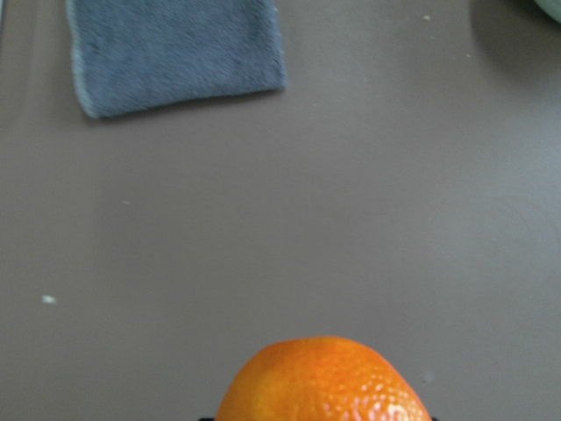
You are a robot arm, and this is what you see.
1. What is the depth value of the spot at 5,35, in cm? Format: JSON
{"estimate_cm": 25.5}
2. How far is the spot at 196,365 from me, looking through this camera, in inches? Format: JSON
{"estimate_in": 9.0}
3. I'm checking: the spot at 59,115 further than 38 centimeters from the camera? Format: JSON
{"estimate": false}
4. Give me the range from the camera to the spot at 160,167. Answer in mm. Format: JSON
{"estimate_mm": 244}
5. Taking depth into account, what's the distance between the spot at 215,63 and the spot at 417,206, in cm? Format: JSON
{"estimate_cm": 14.7}
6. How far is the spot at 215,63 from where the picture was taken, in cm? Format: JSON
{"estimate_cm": 24.2}
